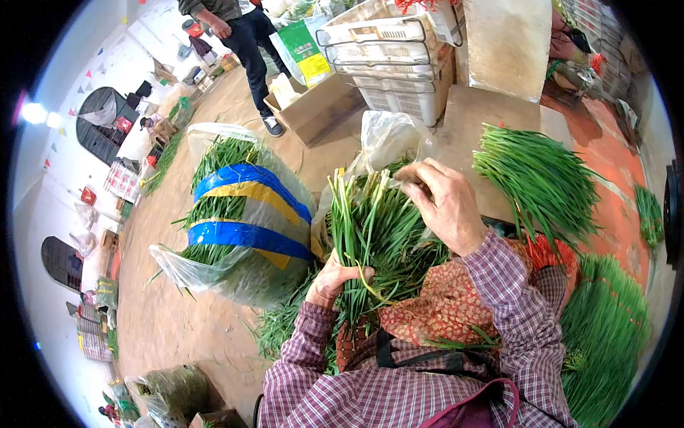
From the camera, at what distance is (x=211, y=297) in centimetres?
111.7

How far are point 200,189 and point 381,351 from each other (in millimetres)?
683

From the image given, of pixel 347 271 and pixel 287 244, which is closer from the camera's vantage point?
pixel 347 271

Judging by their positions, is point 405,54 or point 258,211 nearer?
point 258,211

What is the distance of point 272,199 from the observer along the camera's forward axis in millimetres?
597

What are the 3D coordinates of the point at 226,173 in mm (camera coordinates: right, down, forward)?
(-341, -118, 542)

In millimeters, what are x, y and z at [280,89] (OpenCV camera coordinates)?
(-365, -676, 1003)

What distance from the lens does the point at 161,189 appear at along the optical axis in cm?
223.8

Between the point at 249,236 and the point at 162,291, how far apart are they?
66.91 inches

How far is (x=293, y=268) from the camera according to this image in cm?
73.3

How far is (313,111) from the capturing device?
3.471 feet

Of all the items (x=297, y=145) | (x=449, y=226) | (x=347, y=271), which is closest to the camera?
(x=449, y=226)

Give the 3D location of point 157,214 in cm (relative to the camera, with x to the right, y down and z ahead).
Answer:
(-229.3, -0.8, 189.5)

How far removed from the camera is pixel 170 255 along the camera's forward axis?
0.423 metres

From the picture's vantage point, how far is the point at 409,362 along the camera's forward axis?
338 millimetres

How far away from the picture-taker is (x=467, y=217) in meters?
0.216

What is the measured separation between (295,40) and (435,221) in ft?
4.007

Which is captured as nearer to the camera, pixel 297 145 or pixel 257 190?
pixel 257 190

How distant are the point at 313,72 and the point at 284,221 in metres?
0.914

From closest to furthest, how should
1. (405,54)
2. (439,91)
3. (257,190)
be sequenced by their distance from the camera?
1. (257,190)
2. (405,54)
3. (439,91)

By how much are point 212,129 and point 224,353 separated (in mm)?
1149

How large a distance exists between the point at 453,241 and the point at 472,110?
19.16 inches

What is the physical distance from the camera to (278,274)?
25.78 inches
